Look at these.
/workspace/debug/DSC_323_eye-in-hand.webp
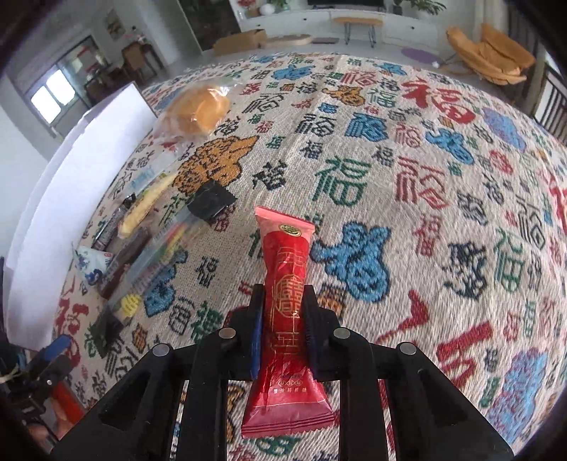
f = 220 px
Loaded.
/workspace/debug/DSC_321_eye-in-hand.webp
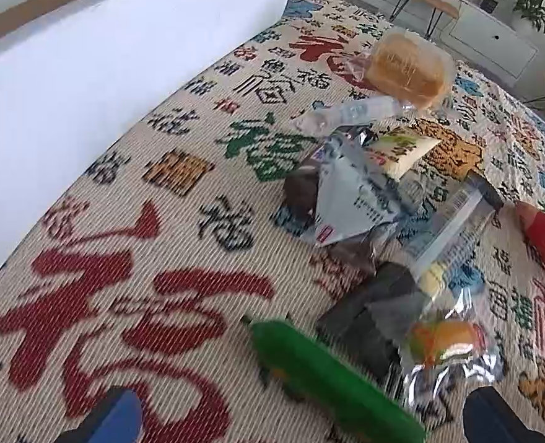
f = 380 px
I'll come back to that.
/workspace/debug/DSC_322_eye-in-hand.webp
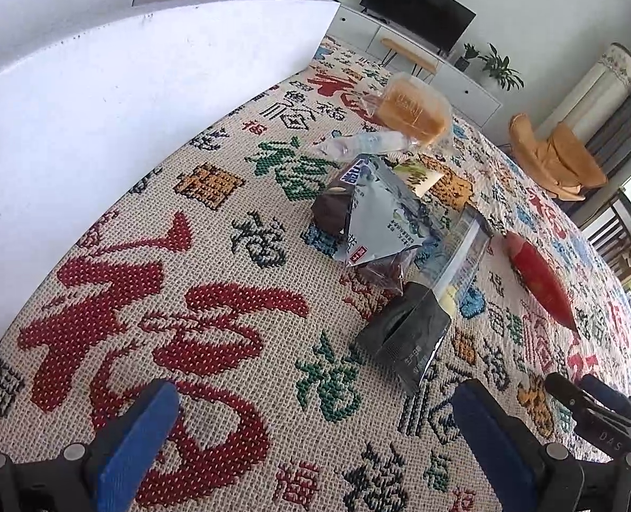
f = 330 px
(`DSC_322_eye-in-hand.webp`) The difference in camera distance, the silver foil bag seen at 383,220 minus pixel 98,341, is 6.1 centimeters.
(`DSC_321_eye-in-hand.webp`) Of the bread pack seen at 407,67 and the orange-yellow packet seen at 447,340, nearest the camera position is the orange-yellow packet.
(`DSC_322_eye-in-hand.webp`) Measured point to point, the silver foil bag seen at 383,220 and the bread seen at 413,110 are 21.4 centimeters apart.
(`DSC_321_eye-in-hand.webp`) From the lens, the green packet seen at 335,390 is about 15.3 centimeters away.
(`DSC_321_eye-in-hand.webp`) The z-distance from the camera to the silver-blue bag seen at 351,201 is 20.0 centimeters.
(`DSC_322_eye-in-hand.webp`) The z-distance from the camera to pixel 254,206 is 19.6 centimeters.
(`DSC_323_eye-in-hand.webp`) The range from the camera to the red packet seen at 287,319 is 9.2 centimeters.
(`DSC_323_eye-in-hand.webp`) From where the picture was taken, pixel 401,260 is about 13.4 centimeters away.
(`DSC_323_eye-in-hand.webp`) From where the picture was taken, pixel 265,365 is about 7.6 centimeters away.
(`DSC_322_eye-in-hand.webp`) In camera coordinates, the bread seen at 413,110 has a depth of 32.0 centimeters.
